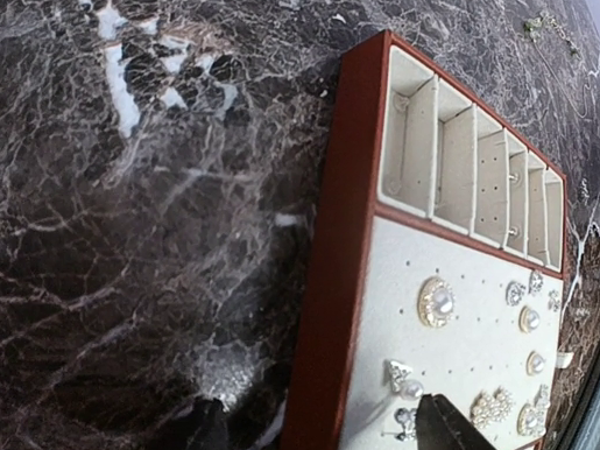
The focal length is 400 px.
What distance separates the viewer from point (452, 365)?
12.3 cm

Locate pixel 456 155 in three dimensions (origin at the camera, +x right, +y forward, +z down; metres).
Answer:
(0.061, 0.147, -0.027)

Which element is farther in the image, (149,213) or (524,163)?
(524,163)

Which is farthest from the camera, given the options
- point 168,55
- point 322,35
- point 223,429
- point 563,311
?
point 563,311

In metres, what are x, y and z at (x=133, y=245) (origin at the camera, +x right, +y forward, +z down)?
(-0.042, 0.094, 0.005)

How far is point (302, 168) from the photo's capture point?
0.124 meters

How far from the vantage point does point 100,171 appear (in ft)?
0.297

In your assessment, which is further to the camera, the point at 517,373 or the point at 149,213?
the point at 517,373

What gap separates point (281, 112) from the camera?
0.397ft

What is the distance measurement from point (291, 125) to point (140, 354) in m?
0.080

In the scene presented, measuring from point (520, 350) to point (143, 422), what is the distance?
0.150 meters

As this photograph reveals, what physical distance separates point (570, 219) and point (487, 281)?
18.2 cm

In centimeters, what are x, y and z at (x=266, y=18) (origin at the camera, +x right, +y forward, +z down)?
(-1.2, 12.0, -6.8)

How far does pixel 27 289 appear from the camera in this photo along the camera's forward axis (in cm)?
7.8

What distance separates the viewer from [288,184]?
0.395 feet

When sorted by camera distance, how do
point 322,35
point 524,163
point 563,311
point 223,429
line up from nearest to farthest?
1. point 223,429
2. point 322,35
3. point 524,163
4. point 563,311

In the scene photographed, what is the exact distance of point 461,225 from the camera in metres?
0.135

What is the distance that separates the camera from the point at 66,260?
3.33 inches

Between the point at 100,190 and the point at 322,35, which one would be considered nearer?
the point at 100,190

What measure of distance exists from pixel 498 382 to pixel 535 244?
0.072m

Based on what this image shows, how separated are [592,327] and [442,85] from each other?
29.6cm

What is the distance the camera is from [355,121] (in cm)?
11.9
